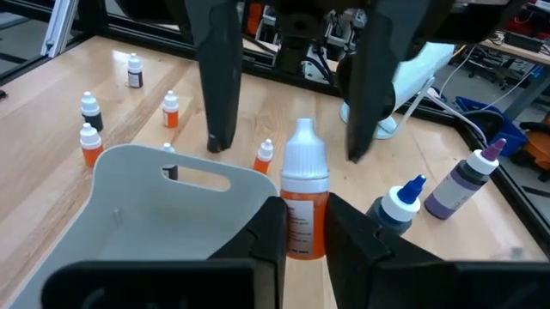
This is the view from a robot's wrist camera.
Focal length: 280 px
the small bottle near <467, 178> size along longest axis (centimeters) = 11.6
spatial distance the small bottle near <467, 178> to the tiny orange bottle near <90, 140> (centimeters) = 40.1
